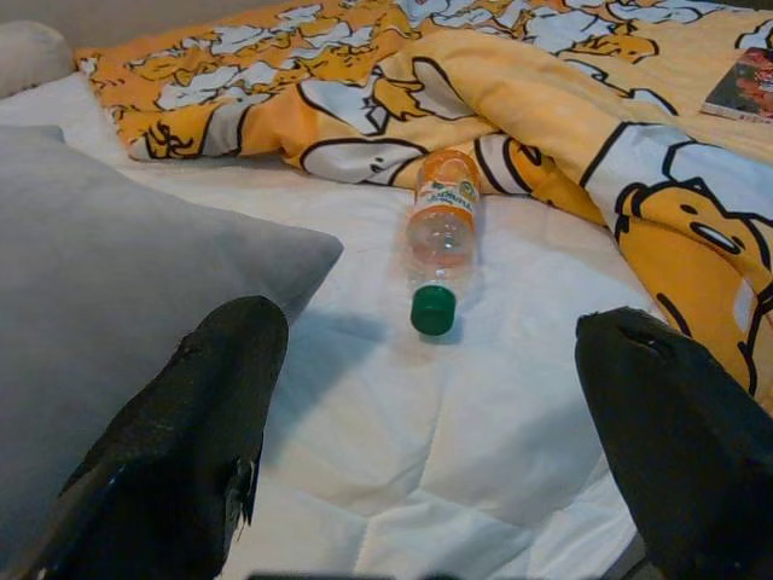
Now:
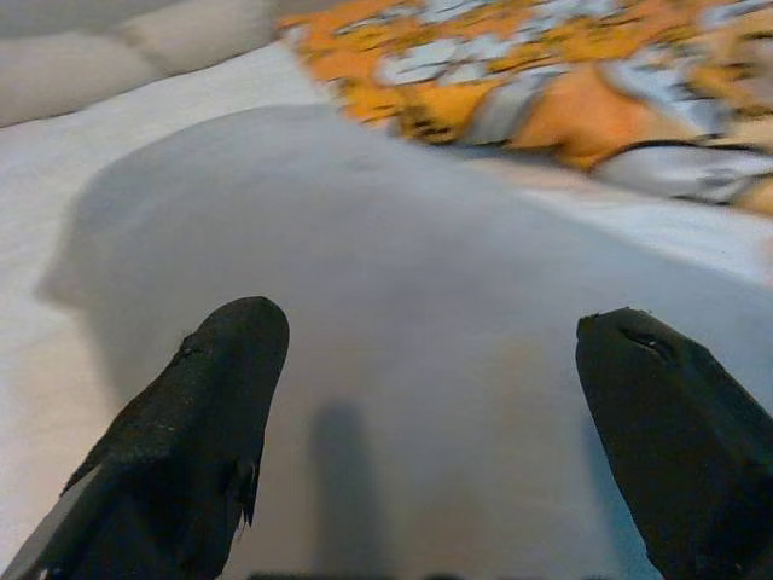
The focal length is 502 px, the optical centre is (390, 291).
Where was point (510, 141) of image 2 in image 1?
[240, 150]
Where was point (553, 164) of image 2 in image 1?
[282, 167]
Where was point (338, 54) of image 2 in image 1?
[130, 84]
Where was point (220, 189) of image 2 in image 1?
out of view
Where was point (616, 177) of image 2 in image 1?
[313, 170]
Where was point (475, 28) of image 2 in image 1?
[252, 58]
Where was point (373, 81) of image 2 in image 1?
[157, 106]
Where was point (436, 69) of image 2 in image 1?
[212, 93]
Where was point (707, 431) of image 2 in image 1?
on the gripper
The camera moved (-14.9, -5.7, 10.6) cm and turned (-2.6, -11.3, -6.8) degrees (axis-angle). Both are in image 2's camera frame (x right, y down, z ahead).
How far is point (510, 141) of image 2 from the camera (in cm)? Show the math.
In image 1: (240, 150)
Lens distortion: small
Corrected for the turn = (240, 150) rotated by (2.6, 11.3, 6.8) degrees = (360, 120)
Parallax in x = 360 - 510 = -150 px
Pixels from centre = 360 - 390 = -30 px
Depth = (focal length * move right - pixels from centre * move ahead) / parallax = (502 * (-14.9) - (-30) * 10.6) / (-150) = (-7479.8 - (-318)) / (-150) = -7161.8 / (-150) = 47.7 cm
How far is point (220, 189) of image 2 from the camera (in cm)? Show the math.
In image 1: out of view, so can't triangulate
Depth: about 22.6 cm
